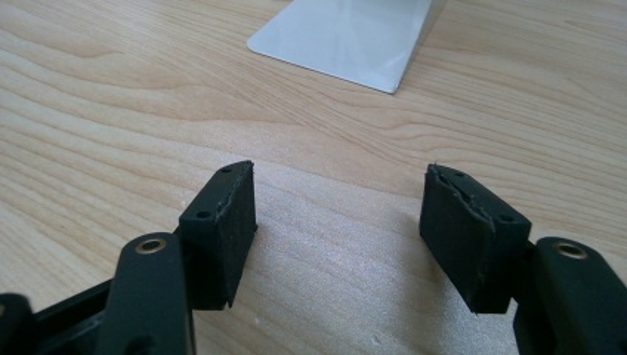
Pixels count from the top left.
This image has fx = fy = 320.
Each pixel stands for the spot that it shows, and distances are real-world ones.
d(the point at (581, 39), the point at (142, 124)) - 23.6 cm
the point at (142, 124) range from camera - 13.5 cm
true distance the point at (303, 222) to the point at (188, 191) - 4.4 cm
